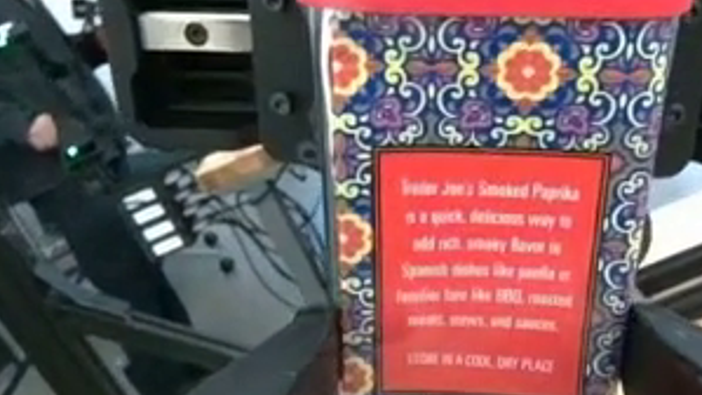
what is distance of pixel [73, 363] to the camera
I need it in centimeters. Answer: 60.5
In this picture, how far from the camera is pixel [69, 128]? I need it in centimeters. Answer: 170.3
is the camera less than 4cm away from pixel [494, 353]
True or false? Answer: False.
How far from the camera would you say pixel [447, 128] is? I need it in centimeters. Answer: 9.1
